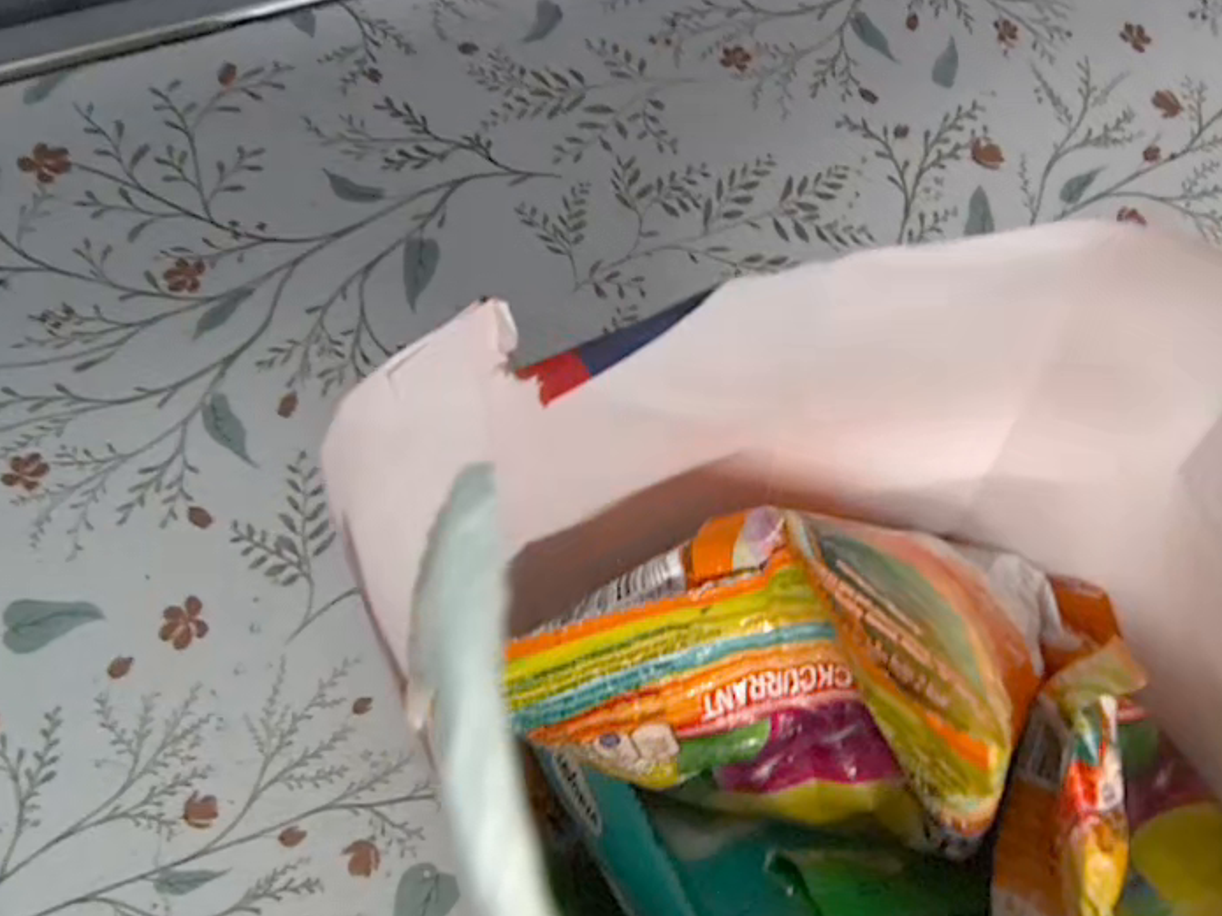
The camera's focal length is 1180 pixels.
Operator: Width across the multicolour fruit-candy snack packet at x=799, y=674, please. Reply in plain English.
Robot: A gripper closing on the multicolour fruit-candy snack packet at x=799, y=674 needs an opening of about 2.2 inches.
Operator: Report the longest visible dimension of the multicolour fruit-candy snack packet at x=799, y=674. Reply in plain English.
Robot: Tip to tip, the multicolour fruit-candy snack packet at x=799, y=674 measures about 3.5 inches.
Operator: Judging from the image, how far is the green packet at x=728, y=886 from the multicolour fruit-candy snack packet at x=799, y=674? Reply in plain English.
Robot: As the crow flies, the green packet at x=728, y=886 to the multicolour fruit-candy snack packet at x=799, y=674 is 1.6 inches.
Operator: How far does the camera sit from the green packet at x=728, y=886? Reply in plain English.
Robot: The depth at the green packet at x=728, y=886 is 8.8 inches.
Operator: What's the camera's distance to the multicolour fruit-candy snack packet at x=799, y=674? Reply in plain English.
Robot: From the lens, the multicolour fruit-candy snack packet at x=799, y=674 is about 8.9 inches away.
